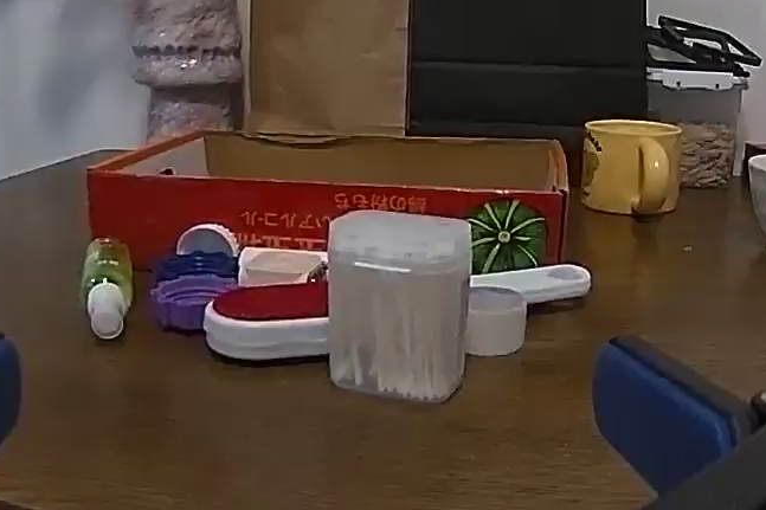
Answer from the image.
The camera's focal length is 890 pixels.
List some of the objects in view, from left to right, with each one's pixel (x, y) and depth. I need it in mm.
- red cardboard box: [268, 191]; 576 mm
- clear cotton swab container: [399, 284]; 396 mm
- yellow mug: [630, 166]; 758 mm

